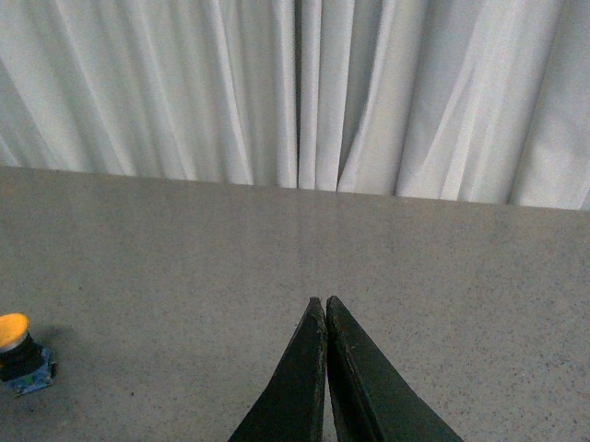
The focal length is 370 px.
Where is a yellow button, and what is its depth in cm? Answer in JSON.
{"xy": [14, 331], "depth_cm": 31.3}
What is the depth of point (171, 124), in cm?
66.8
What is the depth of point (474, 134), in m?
0.55
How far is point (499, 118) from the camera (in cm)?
54.3
